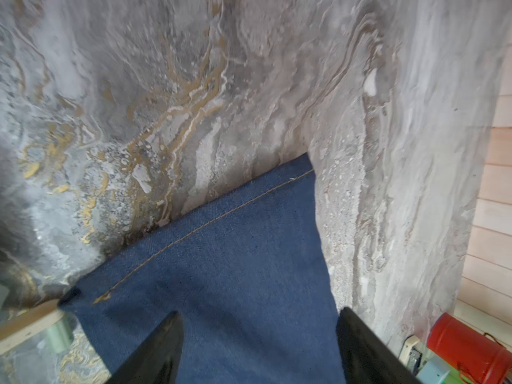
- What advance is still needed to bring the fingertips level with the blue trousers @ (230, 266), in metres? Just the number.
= 0.063
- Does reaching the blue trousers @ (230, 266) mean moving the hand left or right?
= left
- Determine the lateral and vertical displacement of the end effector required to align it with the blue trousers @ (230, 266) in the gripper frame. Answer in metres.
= 0.023 to the left; 0.032 down
